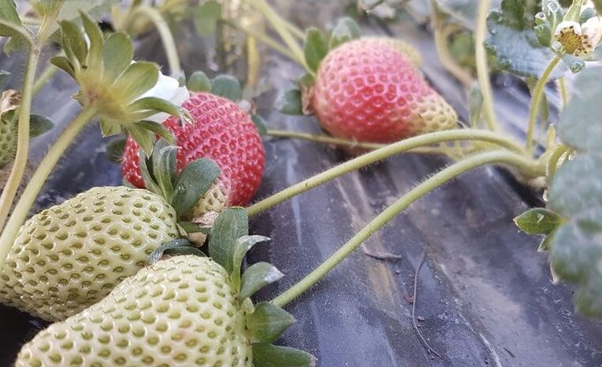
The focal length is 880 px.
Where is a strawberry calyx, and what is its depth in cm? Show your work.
Position in the image: (113, 82)
Edge pixels: (62, 20), (170, 141)
Size in pixels = sqrt((170 - 62)^2 + (141 - 20)^2) = 162 px
Actual size: about 3.4 cm
Depth = focal length * actual size / size in pixels = 880 * 3.4 / 162 = 18.5 cm
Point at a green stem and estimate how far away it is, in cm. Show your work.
Position in the image: (380, 157)
Edge pixels: (247, 209), (513, 141)
Size in pixels = sqrt((513 - 247)^2 + (209 - 141)^2) = 275 px
Actual size: about 6.7 cm
Depth = focal length * actual size / size in pixels = 880 * 6.7 / 275 = 21.4 cm
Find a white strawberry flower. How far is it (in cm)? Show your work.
Position in the image: (167, 94)
Edge pixels: (148, 120), (176, 80)
Size in pixels = sqrt((176 - 148)^2 + (120 - 80)^2) = 49 px
Actual size: about 1.1 cm
Depth = focal length * actual size / size in pixels = 880 * 1.1 / 49 = 19.8 cm
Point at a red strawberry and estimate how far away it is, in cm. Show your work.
Position in the image: (375, 95)
Edge pixels: (316, 76), (456, 120)
Size in pixels = sqrt((456 - 316)^2 + (120 - 76)^2) = 147 px
Actual size: about 4.2 cm
Depth = focal length * actual size / size in pixels = 880 * 4.2 / 147 = 25.1 cm
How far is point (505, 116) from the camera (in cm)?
30.2
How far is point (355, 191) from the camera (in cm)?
25.0
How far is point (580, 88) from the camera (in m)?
0.168
